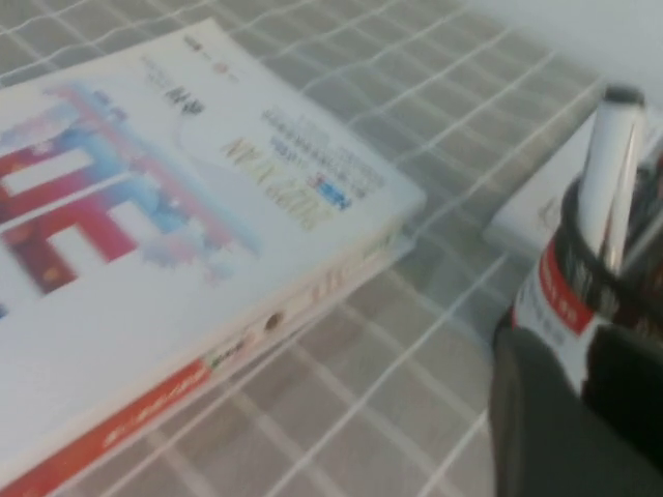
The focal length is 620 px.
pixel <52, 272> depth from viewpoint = 30.7 centimetres.
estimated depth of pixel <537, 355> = 9.8 centimetres.
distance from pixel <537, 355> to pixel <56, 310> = 25.1 centimetres.
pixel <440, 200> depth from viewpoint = 40.5 centimetres.
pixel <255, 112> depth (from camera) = 41.5 centimetres.
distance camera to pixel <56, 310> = 29.3 centimetres.
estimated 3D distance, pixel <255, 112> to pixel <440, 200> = 13.5 centimetres.
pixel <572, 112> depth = 49.6 centimetres.
